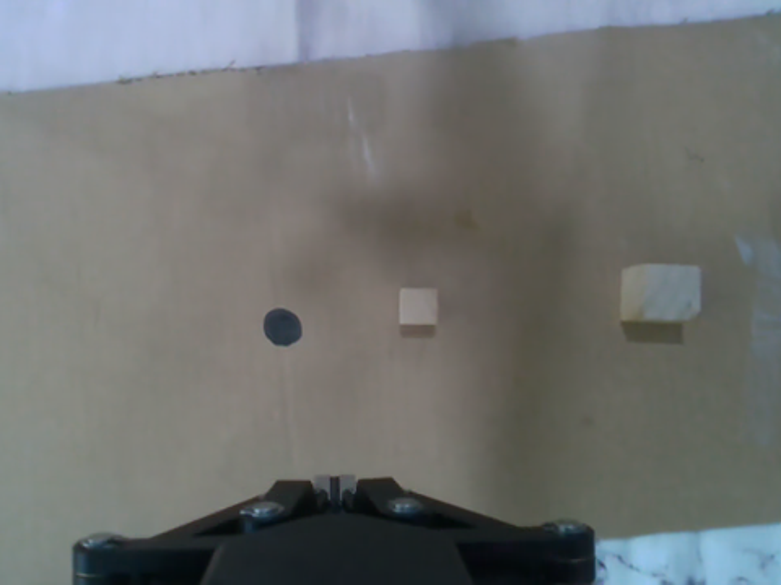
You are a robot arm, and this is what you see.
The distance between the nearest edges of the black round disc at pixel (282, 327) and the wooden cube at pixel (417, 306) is 6 centimetres.
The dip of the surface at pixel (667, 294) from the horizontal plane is 16°.
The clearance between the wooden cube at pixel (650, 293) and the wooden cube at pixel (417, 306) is 10 centimetres.
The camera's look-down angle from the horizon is 84°.
